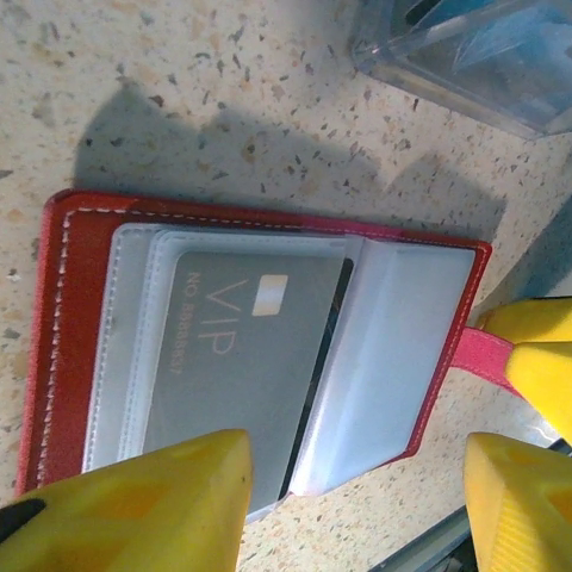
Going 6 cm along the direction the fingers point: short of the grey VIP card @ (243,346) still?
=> no
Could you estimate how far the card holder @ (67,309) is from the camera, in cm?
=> 8.6 cm
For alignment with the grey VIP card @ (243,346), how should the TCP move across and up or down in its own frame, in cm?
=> 2.8 cm left; 0.7 cm up
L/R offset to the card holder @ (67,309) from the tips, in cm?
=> 5.4 cm left
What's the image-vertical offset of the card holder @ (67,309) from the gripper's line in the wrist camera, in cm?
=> 3.0 cm up
